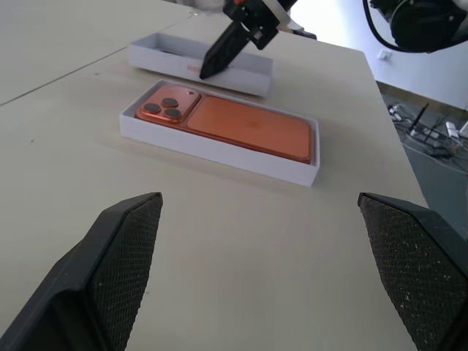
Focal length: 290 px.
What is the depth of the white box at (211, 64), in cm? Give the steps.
Actual size: about 17.9 cm
Edge pixels: (129, 45), (271, 79)
Apparent size = sqrt((271 - 129)^2 + (79 - 45)^2) = 146 px
Distance = focal length * actual size / apparent size = 290 * 17.9 / 146 = 35.6 cm
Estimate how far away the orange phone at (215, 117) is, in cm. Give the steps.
Actual size: about 16.0 cm
Edge pixels: (148, 99), (314, 144)
Apparent size = sqrt((314 - 148)^2 + (144 - 99)^2) = 172 px
Distance = focal length * actual size / apparent size = 290 * 16.0 / 172 = 27.0 cm
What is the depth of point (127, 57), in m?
0.40
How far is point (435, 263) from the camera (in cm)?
6.5
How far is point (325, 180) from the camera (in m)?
0.26
